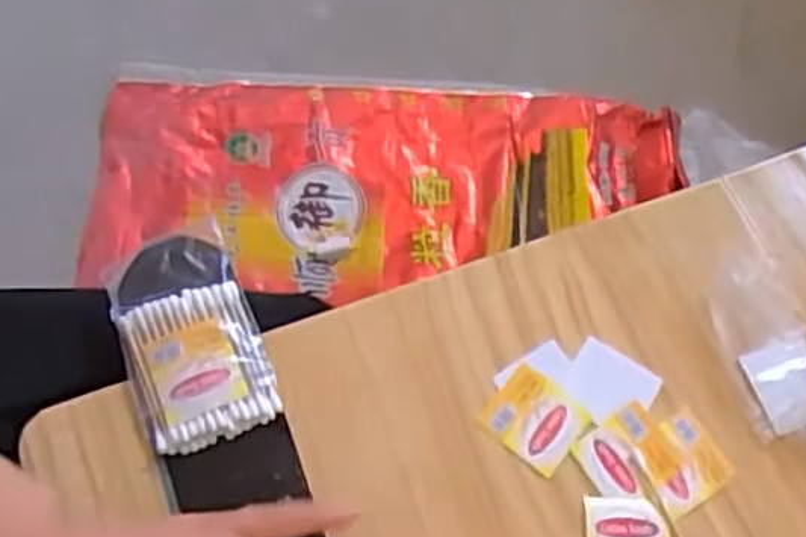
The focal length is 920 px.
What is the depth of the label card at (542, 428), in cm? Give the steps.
Edges: (497, 389), (571, 450)
Real size ≈ 4.6 cm
Size in pixels = √((571 - 497)² + (450 - 389)²) = 96 px
Distance from the camera = focal length · real size / size in pixels = 920 · 4.6 / 96 = 44.1 cm
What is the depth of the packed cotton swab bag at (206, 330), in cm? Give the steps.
Edges: (161, 237), (230, 440)
Real size ≈ 10.4 cm
Size in pixels = √((230 - 161)² + (440 - 237)²) = 214 px
Distance from the camera = focal length · real size / size in pixels = 920 · 10.4 / 214 = 44.7 cm
